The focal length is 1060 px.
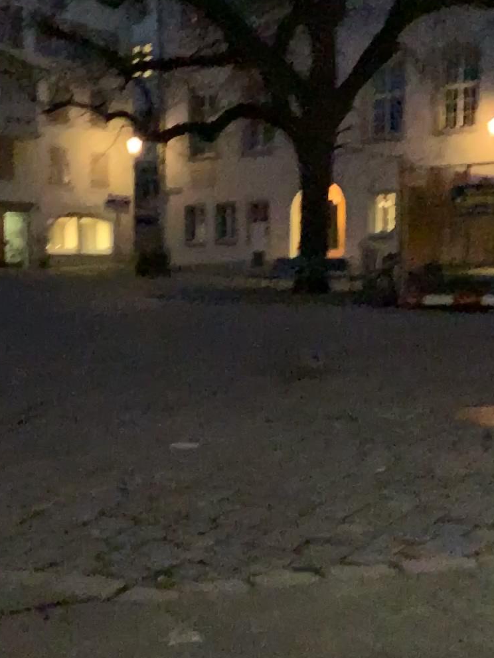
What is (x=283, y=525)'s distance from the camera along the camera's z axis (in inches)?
132

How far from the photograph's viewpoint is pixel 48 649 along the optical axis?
2.21m

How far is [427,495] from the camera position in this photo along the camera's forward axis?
12.3 feet

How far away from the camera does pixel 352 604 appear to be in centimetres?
252

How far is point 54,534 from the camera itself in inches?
128

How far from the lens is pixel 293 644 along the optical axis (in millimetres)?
2242
